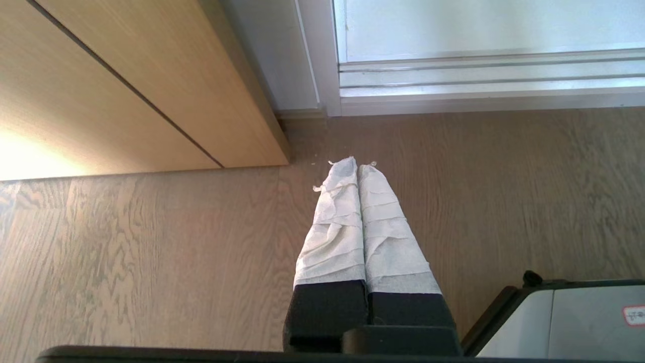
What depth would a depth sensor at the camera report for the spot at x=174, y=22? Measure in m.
0.348 metres
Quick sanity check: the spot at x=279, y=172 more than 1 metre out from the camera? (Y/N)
N
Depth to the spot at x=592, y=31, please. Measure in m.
0.740 metres
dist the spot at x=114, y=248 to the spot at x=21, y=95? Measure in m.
0.411 metres
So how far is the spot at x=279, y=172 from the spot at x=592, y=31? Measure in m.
0.783 metres
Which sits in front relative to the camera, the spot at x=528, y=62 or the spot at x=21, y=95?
The spot at x=21, y=95
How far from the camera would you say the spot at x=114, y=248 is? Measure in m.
0.768 metres
